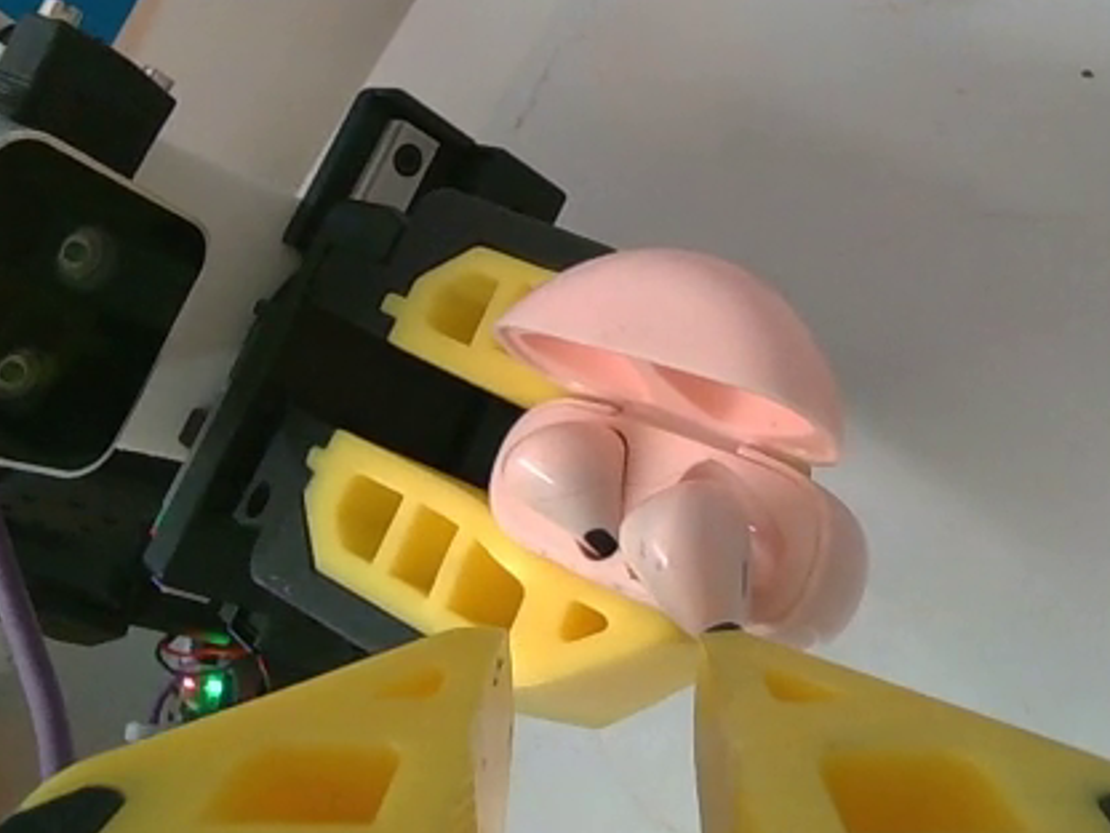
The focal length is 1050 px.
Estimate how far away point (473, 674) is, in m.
0.08
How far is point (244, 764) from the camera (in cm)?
6.8
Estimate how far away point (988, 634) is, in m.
0.25
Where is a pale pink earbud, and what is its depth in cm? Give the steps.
Position in the image: (561, 468)
Edges: (547, 518), (618, 435)
Apparent span = √((618 - 547)² + (518 - 435)²) = 109 px
True span ≈ 1.3 cm
Depth = focal length × true span / apparent span = 1050 × 1.3 / 109 = 12.5 cm
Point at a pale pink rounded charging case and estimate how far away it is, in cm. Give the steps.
Position in the image: (697, 415)
Edges: (675, 621), (688, 253)
Apparent span = √((688 - 675)² + (621 - 253)²) = 368 px
True span ≈ 4.1 cm
Depth = focal length × true span / apparent span = 1050 × 4.1 / 368 = 11.7 cm
